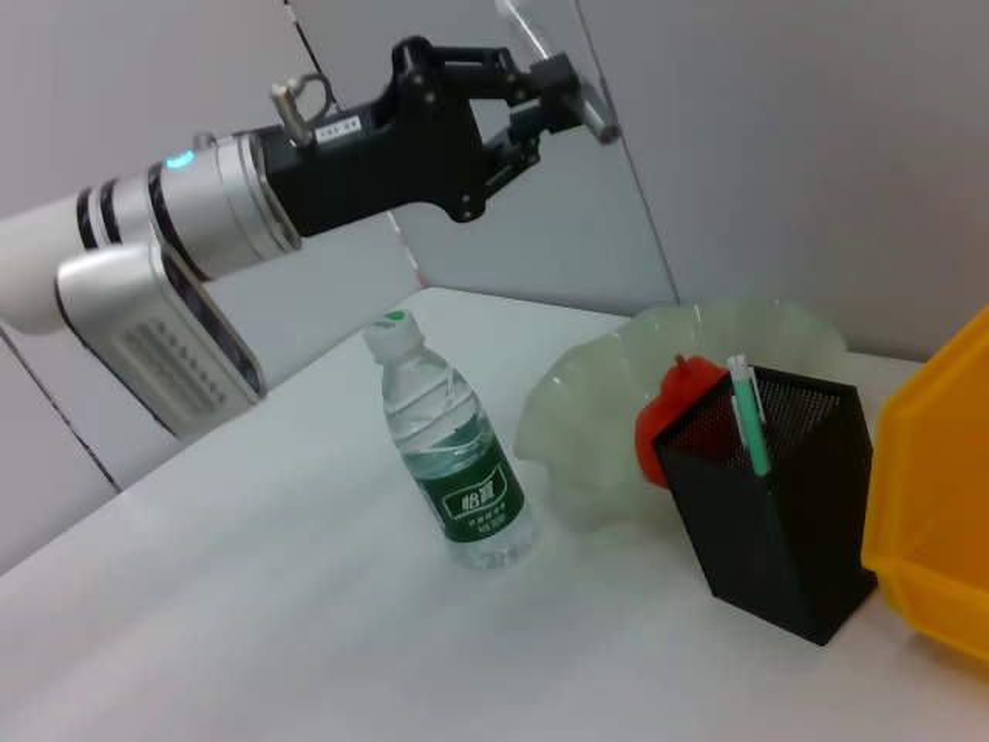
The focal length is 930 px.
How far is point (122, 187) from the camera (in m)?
0.446
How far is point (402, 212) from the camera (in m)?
1.056
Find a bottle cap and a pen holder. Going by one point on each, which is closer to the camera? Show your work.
Bottle cap: pixel (393, 336), depth ≈ 53.7 cm
Pen holder: pixel (774, 537), depth ≈ 42.9 cm
Compare the depths: 42.9 < 53.7
Closer to the camera: pen holder
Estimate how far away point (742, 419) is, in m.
0.477
